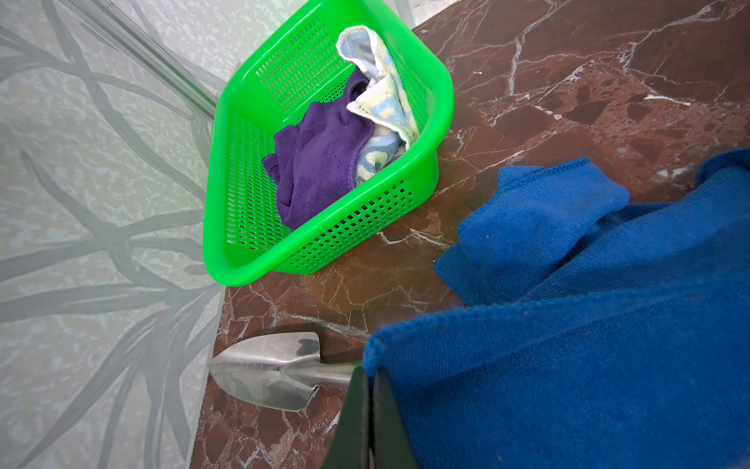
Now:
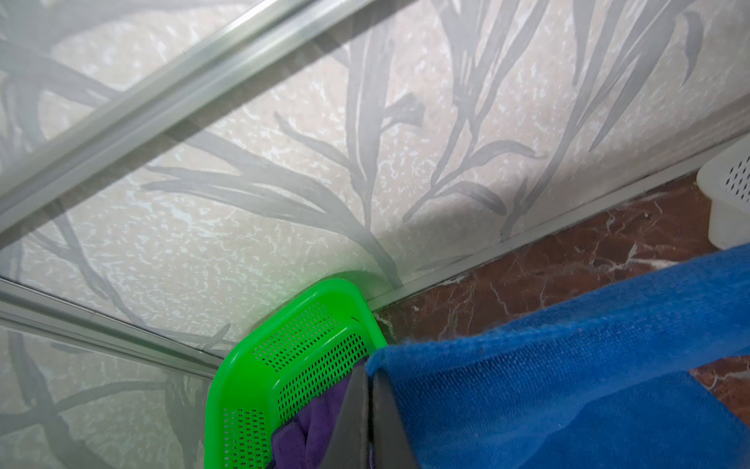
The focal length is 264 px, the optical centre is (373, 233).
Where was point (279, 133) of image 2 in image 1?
out of view
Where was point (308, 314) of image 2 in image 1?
[309, 34]
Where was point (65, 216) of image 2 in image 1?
out of view
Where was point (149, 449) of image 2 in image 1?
[179, 154]
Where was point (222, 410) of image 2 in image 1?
[231, 111]
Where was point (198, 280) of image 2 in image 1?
out of view
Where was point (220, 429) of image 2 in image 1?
[227, 119]
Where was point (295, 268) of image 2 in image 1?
out of view
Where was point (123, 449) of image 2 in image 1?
[157, 141]
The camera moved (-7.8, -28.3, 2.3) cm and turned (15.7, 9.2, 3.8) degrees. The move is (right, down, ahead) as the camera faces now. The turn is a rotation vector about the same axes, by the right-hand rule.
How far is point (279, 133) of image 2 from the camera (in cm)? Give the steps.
Same point in image 1: out of view, so can't triangulate
Estimated depth ≈ 26.8 cm
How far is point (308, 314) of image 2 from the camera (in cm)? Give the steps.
Same point in image 1: (309, 34)
Lens distortion: small, but non-square pixels can throw off triangulation
Estimated depth ≈ 42.5 cm
